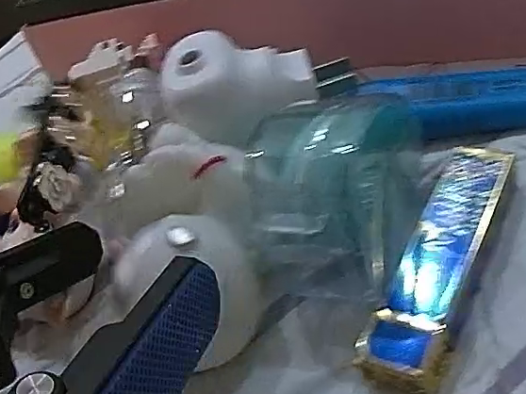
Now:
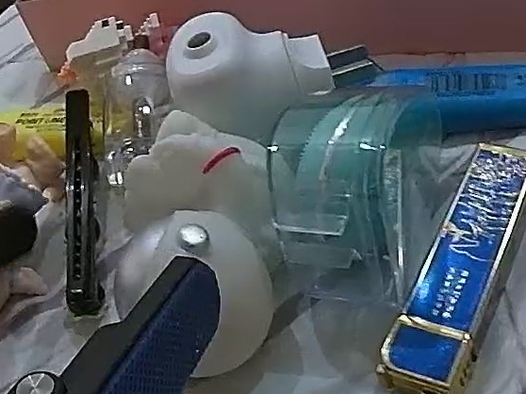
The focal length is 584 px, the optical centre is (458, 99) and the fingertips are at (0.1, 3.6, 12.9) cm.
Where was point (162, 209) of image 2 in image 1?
[155, 215]
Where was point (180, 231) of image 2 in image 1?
[167, 232]
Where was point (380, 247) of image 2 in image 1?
[355, 244]
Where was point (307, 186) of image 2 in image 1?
[288, 189]
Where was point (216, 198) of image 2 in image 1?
[205, 203]
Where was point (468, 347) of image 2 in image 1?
[442, 339]
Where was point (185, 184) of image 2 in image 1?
[175, 190]
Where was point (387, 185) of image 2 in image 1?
[365, 187]
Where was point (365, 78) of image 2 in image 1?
[348, 89]
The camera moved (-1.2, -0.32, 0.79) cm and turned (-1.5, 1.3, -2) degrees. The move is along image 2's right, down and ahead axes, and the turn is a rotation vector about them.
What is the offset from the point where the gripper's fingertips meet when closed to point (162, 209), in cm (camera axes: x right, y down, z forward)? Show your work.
In image 1: (155, 215)
Lens distortion: too large to triangulate
Depth ≈ 13.6 cm
Right of the camera ≈ -7.7 cm
Down from the camera ≈ 2.9 cm
Offset = (right, down, depth) - fingertips = (-7.7, 2.9, 13.6) - (0.1, 3.6, 12.9) = (-7.8, -0.7, 0.7) cm
Between the fingers? no
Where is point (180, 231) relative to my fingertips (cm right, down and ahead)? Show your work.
In image 1: (167, 232)
Lens distortion: too large to triangulate
Depth ≈ 12.7 cm
Right of the camera ≈ -6.7 cm
Down from the camera ≈ 3.2 cm
Offset = (right, down, depth) - fingertips = (-6.7, 3.2, 12.7) - (0.1, 3.6, 12.9) = (-6.8, -0.4, -0.2) cm
Between the fingers? no
